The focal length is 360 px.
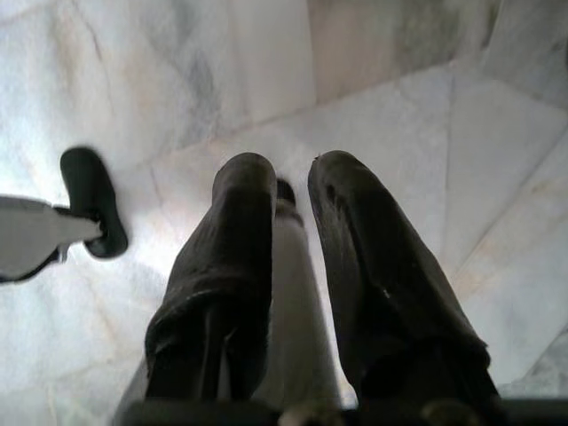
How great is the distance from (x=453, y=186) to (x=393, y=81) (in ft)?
0.69

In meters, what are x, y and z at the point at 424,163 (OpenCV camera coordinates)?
(0.251, -0.073, 0.610)

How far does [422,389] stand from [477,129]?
641mm

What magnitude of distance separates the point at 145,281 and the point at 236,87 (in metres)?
0.37

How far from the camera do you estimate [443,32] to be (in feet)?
1.89

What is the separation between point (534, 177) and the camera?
2.053 feet

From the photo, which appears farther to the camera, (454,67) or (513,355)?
(513,355)

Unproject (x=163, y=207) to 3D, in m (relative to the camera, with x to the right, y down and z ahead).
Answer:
(-0.197, 0.002, 0.607)

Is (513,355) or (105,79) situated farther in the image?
(513,355)

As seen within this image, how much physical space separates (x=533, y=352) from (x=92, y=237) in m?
0.83

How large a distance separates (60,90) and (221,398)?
0.65m

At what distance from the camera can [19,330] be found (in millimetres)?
640

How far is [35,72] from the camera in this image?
56.9 cm

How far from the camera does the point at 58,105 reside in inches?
22.72

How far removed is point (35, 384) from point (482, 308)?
84.6 centimetres

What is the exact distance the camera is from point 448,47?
1.905 feet

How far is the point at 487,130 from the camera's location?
0.61 meters

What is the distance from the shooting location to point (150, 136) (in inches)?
23.11

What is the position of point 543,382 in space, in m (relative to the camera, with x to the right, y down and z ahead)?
(0.527, 0.351, 0.697)

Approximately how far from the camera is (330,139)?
0.59 m
